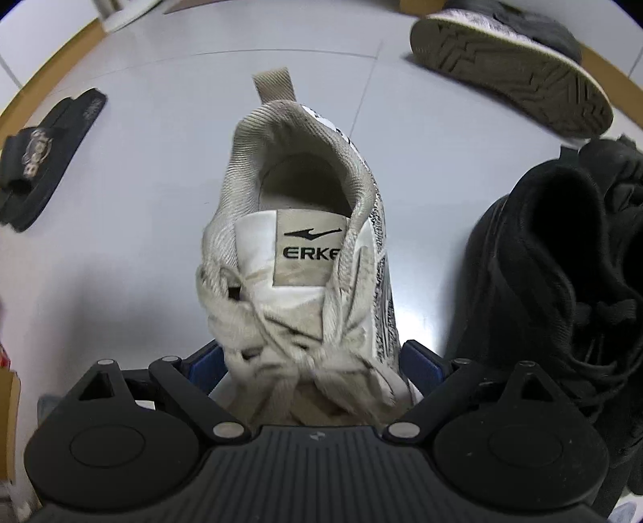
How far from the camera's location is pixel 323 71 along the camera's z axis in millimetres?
327

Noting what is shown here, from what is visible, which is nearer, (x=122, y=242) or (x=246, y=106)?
(x=122, y=242)

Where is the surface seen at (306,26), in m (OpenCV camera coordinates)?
(-0.025, -0.420, 0.381)

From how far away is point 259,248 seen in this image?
0.120m

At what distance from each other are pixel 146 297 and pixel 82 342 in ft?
0.321

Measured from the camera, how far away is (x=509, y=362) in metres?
0.135

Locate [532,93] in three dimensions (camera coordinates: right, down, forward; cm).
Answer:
(25.8, -22.0, 24.7)

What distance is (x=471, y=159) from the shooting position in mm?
270

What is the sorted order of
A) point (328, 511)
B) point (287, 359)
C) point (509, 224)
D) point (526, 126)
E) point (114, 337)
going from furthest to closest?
1. point (526, 126)
2. point (114, 337)
3. point (509, 224)
4. point (287, 359)
5. point (328, 511)

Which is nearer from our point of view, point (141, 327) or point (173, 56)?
point (141, 327)

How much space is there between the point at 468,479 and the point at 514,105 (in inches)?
17.55

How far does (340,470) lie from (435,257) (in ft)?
0.715

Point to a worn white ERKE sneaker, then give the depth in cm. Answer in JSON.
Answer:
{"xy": [305, 250], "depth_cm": 12.0}

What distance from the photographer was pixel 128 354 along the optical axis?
22.4 centimetres

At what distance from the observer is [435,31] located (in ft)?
0.838

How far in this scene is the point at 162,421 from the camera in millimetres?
55

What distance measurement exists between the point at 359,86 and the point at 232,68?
0.189 metres

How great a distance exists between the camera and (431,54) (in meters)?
0.290
